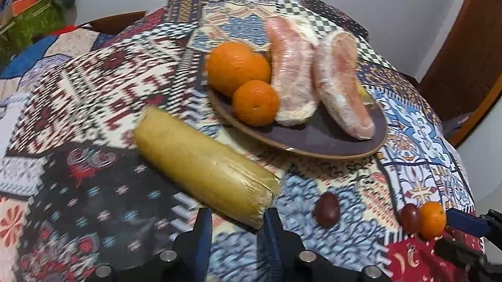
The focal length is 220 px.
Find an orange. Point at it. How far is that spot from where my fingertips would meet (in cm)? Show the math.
Where the fingertips would meet: pixel (238, 216), depth ≈ 13.1 cm
Orange: pixel (255, 100), depth ≈ 15.7 cm
Ahead = object depth - fingertip depth = 15.7 - 13.1 = 2.6 cm
Right of the fingertips ≈ 1.2 cm
Down from the fingertips ≈ -7.8 cm
Straight-line distance = √(ahead² + right² + down²) = √(2.6² + 1.2² + (-7.8)²) = 8.3 cm
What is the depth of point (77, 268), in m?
0.09
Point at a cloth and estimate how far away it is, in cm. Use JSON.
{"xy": [90, 99], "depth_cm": 17.4}
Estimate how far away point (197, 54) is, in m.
0.27
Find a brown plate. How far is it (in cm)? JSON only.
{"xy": [321, 137], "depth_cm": 18.7}
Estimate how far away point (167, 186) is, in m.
0.14
